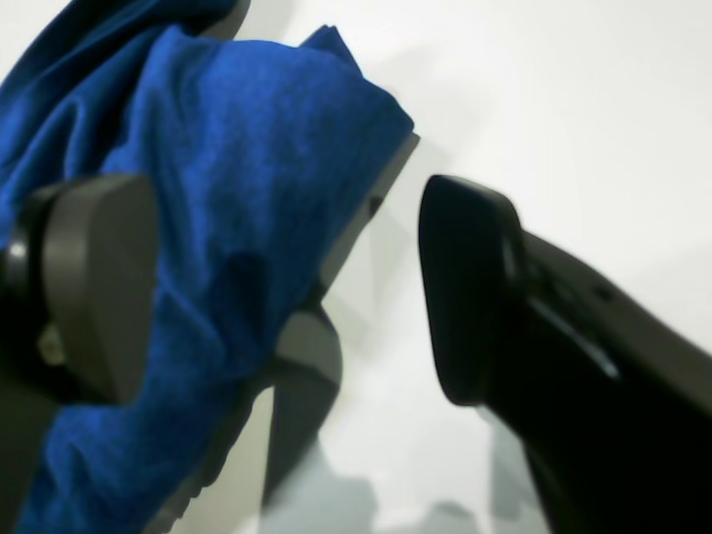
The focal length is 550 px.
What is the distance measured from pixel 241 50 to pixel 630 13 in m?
0.11

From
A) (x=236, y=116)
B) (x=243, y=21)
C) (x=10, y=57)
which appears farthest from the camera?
(x=10, y=57)

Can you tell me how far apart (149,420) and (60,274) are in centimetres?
10.8

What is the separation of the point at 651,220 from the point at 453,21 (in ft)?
0.29

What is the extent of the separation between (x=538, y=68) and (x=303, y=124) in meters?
0.07

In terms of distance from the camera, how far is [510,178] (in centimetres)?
16.5

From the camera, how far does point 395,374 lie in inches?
6.91

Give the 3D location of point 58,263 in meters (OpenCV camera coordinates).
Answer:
(-0.041, -0.001, 0.072)

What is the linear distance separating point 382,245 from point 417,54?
0.07 m

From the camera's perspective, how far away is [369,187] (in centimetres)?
17.7

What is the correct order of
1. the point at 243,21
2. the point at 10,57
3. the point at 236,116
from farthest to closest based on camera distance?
the point at 10,57 → the point at 243,21 → the point at 236,116

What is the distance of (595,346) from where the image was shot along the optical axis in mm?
67

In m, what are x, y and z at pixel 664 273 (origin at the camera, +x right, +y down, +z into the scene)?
(0.078, 0.002, 0.144)

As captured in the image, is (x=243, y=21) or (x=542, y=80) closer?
(x=542, y=80)

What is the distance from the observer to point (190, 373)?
0.17 meters

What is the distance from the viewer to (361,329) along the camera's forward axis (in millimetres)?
183

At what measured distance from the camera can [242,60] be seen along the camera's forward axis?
16.0 centimetres

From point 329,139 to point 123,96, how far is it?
0.309 ft

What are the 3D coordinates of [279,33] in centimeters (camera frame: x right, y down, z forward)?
(-3.1, -9.4, 21.4)

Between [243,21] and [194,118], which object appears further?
[243,21]

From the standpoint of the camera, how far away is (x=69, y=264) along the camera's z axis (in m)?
0.07

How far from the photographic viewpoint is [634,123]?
0.15 meters

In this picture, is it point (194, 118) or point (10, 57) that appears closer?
point (194, 118)
